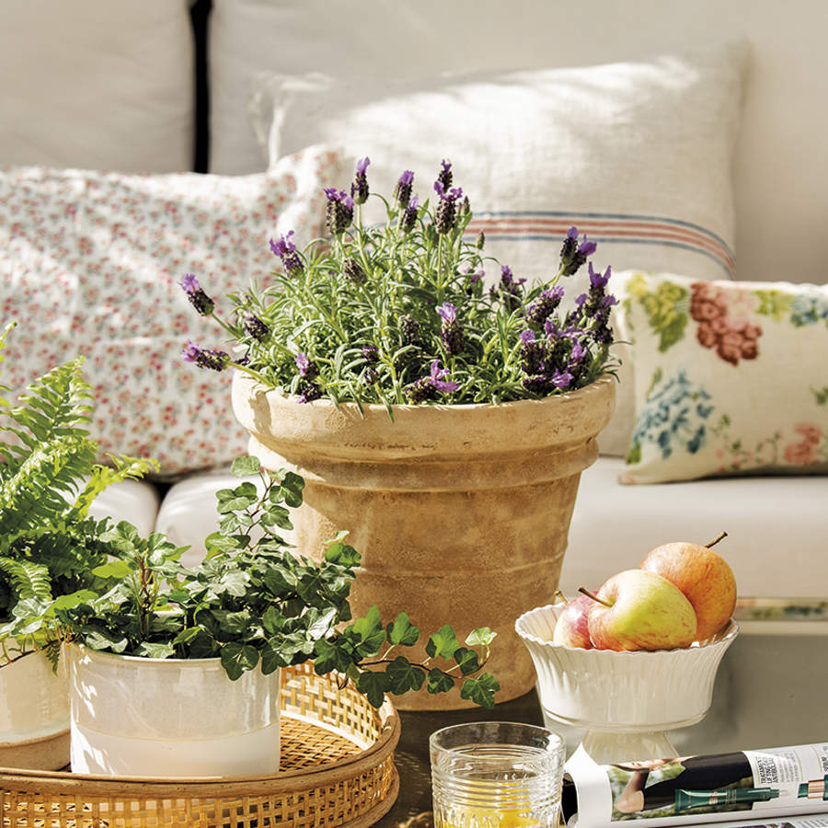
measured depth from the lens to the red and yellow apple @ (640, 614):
115 centimetres
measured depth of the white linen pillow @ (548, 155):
231 centimetres
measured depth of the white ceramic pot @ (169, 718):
103 centimetres
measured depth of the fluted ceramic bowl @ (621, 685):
115 centimetres
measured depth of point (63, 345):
216 centimetres
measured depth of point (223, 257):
223 centimetres
